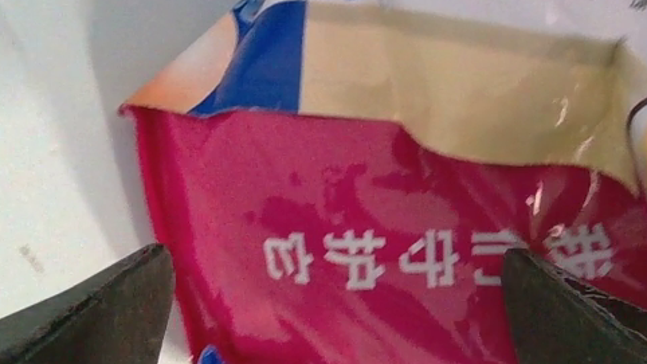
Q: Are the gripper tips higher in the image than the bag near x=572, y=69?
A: no
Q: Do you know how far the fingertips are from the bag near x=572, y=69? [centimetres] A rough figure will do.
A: 7
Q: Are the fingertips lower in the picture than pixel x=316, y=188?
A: yes
